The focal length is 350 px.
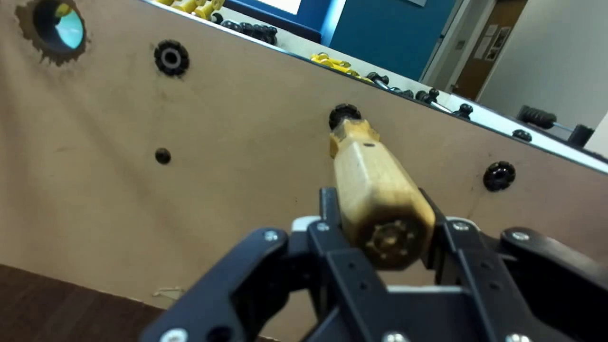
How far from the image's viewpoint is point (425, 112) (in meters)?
0.286

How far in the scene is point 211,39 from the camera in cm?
27.0

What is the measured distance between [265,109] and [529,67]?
3008 mm

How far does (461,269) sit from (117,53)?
0.289 metres

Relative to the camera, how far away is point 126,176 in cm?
31.6

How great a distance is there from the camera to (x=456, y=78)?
359.0cm

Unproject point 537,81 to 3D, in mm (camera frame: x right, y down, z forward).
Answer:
(1673, -650, 2526)

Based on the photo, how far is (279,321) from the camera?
0.368 metres

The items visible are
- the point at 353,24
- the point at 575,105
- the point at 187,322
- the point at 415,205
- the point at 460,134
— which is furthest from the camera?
the point at 575,105

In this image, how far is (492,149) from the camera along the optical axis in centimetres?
29.5

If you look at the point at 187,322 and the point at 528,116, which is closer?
the point at 187,322

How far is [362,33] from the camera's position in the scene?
1.767 m

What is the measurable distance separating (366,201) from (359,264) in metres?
0.033

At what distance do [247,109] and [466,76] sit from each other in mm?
3674

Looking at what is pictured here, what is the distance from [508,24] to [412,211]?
3602 millimetres

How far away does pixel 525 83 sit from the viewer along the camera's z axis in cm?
265.2

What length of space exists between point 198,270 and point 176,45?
0.696 feet

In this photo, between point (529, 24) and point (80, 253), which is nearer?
point (80, 253)

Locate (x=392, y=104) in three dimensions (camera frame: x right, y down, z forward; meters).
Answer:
(0.070, -0.055, 0.285)

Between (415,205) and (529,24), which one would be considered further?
(529,24)

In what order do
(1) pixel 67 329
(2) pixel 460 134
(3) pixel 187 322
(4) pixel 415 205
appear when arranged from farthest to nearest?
1. (1) pixel 67 329
2. (2) pixel 460 134
3. (4) pixel 415 205
4. (3) pixel 187 322

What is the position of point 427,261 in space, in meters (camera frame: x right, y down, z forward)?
(0.049, 0.036, 0.141)

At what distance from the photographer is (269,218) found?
324mm
